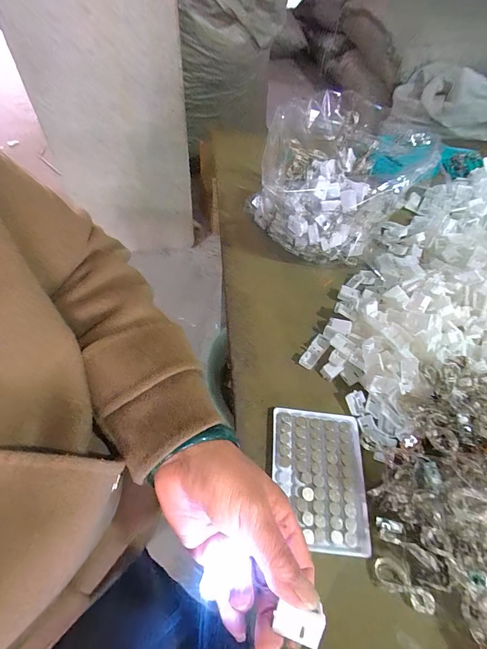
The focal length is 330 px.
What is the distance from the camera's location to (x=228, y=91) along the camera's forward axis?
135.0 cm

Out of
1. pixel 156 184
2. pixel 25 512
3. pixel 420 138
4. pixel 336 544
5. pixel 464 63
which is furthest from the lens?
pixel 464 63

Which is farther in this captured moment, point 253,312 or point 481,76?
point 481,76

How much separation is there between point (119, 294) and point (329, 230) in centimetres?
28.3

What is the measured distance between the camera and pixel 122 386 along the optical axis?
239mm

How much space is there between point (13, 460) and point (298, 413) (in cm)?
26.4

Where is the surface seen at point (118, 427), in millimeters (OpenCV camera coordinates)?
(-90, 74, 237)

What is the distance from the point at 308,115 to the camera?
1.522 ft

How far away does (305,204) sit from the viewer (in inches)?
17.23

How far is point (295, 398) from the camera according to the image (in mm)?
377

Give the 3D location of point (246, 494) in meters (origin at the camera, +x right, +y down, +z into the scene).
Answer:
(0.002, 0.106, 0.206)

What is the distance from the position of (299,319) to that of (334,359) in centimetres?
8.1

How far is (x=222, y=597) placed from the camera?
21.5 centimetres

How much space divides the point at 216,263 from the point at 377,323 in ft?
3.69

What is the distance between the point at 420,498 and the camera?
292 mm

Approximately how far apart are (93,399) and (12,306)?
0.09m

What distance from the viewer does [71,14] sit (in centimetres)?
74.8

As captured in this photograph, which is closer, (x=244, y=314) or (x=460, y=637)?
(x=460, y=637)

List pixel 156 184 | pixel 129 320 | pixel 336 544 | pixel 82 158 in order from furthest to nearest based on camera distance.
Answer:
pixel 156 184
pixel 82 158
pixel 336 544
pixel 129 320

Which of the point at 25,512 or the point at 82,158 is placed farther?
the point at 82,158

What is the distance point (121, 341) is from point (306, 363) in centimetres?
23.0

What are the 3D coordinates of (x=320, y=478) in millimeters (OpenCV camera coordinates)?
(76, 154, 327)

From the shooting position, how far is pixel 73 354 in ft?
0.78
